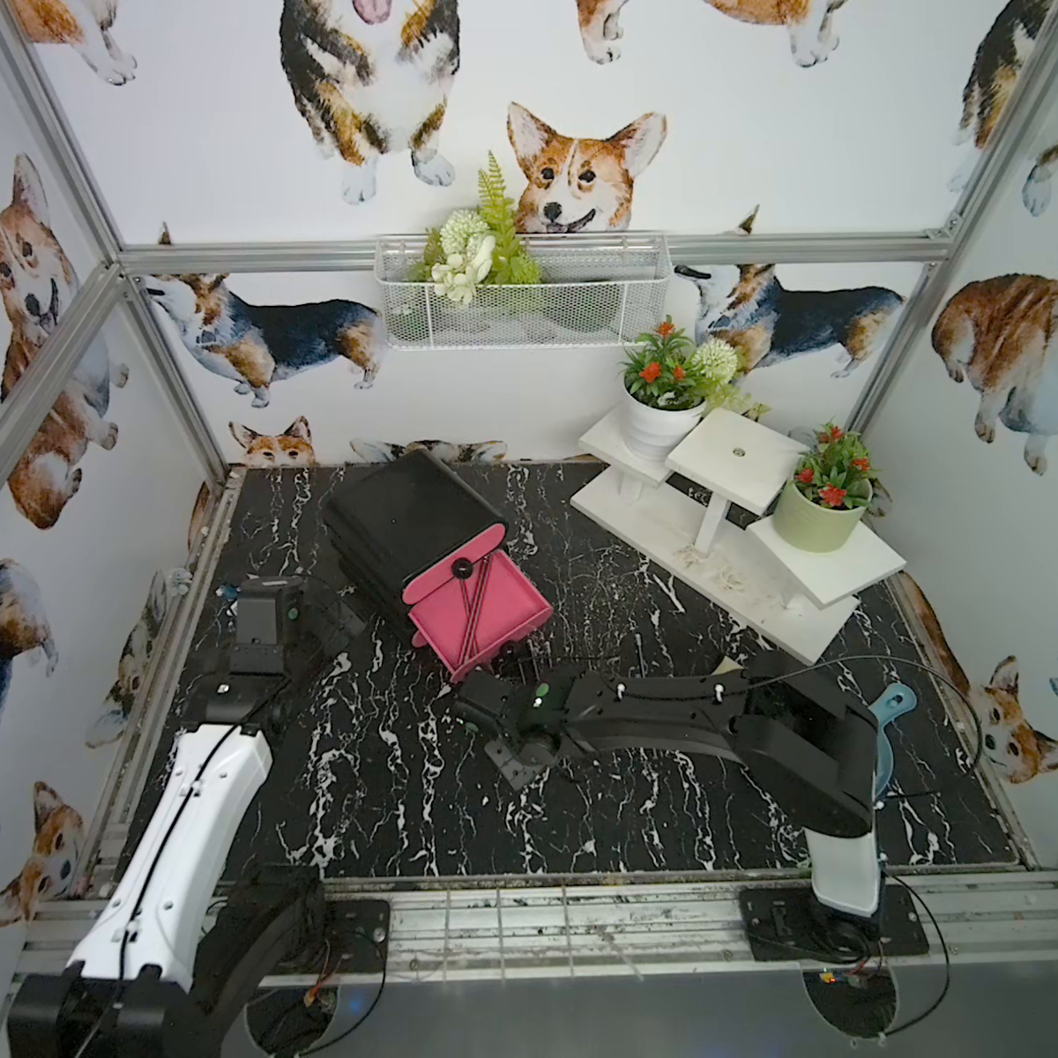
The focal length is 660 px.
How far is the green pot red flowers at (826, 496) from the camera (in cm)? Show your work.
Edge pixels: (793, 468), (860, 524)
True size ~ 10.8 cm
Size in the image = sqrt((860 - 793)**2 + (524 - 468)**2) = 87 px
Distance from the camera = focal length * true size / size in the image = 660 * 10.8 / 87 = 81.9 cm
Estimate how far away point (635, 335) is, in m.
0.92
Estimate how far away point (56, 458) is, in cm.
81.5
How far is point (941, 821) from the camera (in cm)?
83.3
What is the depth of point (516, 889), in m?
0.80
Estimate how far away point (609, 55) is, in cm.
78.5
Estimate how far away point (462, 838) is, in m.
0.82
